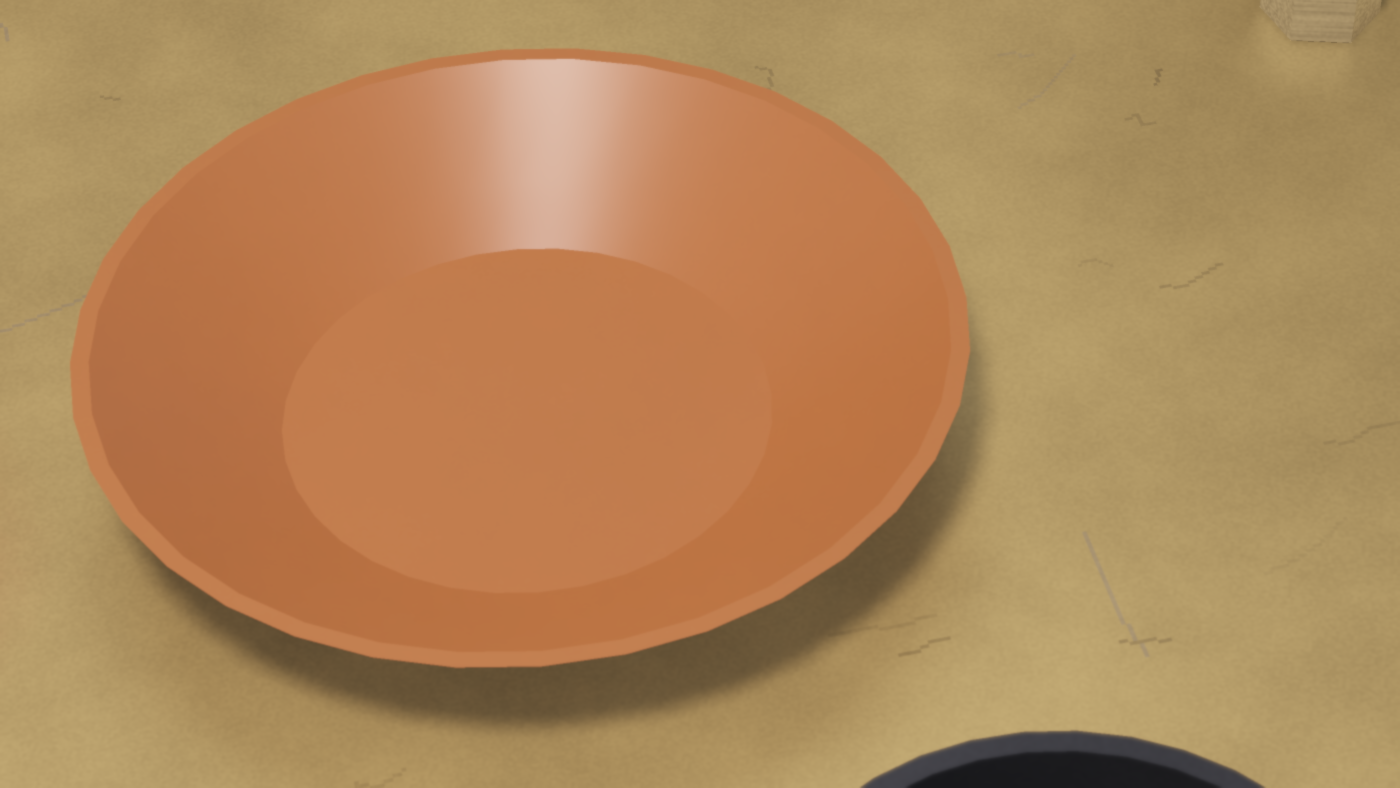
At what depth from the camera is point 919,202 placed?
59.2cm

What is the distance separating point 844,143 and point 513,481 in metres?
0.084

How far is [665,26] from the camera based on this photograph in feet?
2.178

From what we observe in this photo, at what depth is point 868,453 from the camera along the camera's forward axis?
55.9cm

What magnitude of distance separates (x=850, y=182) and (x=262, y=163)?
3.97 inches

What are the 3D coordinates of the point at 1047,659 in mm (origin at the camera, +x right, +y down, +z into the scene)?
(54, 41, 549)

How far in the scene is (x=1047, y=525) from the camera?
0.569m

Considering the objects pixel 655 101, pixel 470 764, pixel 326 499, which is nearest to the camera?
pixel 470 764

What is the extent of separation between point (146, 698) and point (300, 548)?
34 millimetres

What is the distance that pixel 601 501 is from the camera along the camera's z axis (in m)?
0.570

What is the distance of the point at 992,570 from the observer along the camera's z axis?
1.846 feet

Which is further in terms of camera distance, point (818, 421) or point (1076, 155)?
point (1076, 155)

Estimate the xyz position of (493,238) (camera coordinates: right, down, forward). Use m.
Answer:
(-0.036, -0.027, 0.615)

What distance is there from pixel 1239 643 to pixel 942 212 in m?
0.110

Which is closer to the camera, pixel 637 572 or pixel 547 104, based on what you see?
pixel 637 572

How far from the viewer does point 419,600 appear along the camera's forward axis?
1.805 feet

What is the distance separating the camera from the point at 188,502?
555 mm
